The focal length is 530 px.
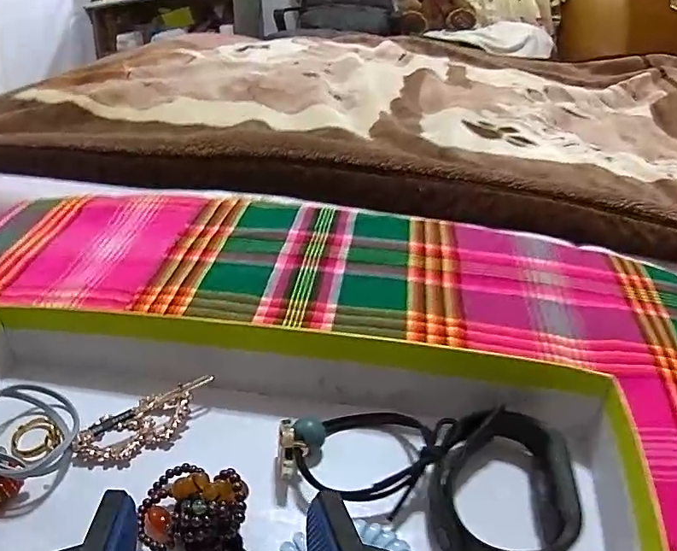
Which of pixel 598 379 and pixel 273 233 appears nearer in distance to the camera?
pixel 598 379

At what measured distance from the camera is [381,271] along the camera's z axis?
30.1 centimetres

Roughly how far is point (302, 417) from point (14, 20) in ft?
6.92

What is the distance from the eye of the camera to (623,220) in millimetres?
444

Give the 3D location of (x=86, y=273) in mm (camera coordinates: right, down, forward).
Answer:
(-150, -5, 291)

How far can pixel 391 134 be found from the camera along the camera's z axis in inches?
27.46

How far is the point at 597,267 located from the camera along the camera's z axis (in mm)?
321

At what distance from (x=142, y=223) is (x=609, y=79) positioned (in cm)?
162.7

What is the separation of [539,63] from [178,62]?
1.18 metres

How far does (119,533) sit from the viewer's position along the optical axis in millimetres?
88

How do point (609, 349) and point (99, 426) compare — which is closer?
point (99, 426)

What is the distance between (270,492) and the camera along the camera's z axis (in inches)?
6.66

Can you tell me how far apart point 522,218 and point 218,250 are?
11.10 inches

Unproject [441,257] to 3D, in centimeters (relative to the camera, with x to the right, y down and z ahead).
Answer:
(6.3, -1.2, 31.7)

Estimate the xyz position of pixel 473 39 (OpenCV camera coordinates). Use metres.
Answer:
(0.626, -1.030, 2.085)

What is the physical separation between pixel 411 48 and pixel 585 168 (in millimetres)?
1037

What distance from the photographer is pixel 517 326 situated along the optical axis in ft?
0.88

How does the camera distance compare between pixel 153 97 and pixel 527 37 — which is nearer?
pixel 153 97

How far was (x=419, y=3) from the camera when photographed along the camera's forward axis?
215.9 cm

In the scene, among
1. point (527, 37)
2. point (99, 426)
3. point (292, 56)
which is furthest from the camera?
point (527, 37)

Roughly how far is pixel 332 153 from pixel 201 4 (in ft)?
7.12

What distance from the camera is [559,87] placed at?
49.02 inches

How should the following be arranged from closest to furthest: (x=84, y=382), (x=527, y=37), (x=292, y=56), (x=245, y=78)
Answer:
(x=84, y=382)
(x=245, y=78)
(x=292, y=56)
(x=527, y=37)
